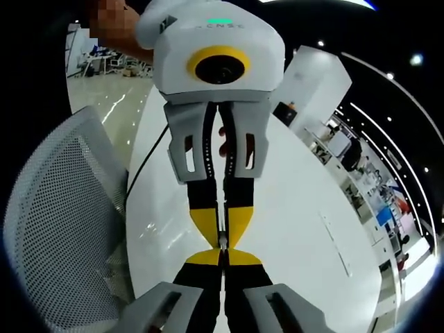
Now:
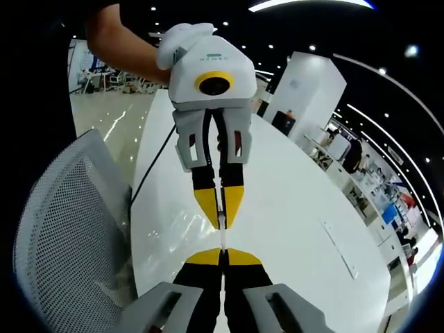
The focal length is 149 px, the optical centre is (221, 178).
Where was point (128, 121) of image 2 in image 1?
[127, 104]
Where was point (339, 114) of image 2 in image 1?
[341, 111]
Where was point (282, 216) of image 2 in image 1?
[283, 211]
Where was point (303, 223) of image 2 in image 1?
[303, 219]
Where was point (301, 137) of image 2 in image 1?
[302, 129]
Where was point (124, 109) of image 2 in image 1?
[124, 93]
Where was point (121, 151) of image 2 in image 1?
[118, 134]
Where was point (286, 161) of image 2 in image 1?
[287, 153]
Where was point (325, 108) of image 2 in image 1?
[327, 104]
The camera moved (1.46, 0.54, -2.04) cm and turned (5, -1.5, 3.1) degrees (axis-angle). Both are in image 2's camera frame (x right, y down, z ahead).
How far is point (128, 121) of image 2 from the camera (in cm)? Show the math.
Match in image 1: (127, 104)
Lens distortion: too large to triangulate
Depth ≈ 233.2 cm
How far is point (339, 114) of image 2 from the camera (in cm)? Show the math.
Match in image 1: (341, 111)
Lens distortion: too large to triangulate
Depth ≈ 397.4 cm
